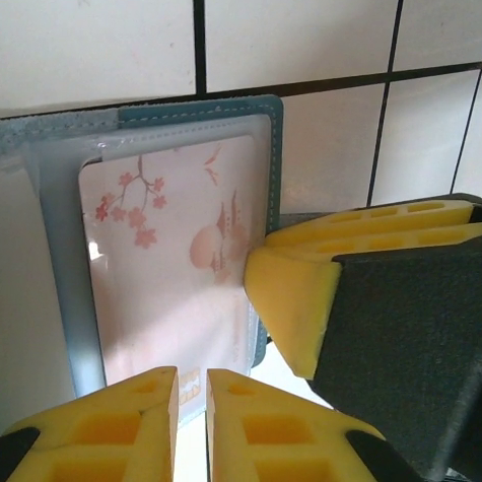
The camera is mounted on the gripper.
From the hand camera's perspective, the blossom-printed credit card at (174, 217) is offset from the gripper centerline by 1.2 inches up.
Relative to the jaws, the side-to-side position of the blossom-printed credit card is 0.2 inches left.
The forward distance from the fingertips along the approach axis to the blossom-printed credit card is 1.2 inches.
